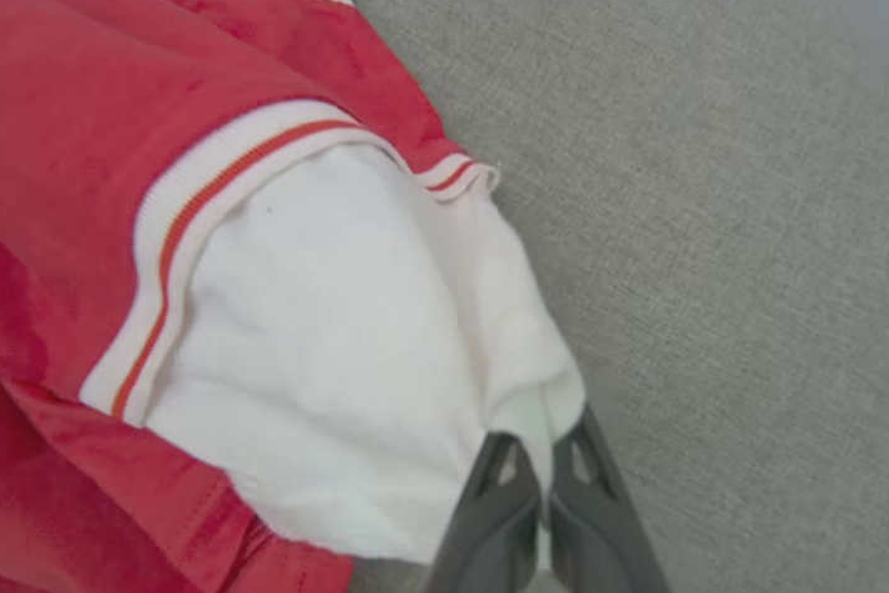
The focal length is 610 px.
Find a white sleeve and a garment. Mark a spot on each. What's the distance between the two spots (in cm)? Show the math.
White sleeve: at (373, 349), depth ≈ 11.6 cm
Garment: at (33, 89), depth ≈ 13.1 cm
Difference across the image ≈ 10.0 cm
Depth difference = 13.1 − 11.6 = 1.5 cm
Straight-line distance = √(difference across the image² + depth difference²) = √(10.0² + 1.5²) = 10.1 cm
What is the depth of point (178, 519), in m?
0.151
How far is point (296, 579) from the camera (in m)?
0.151
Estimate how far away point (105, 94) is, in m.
0.131
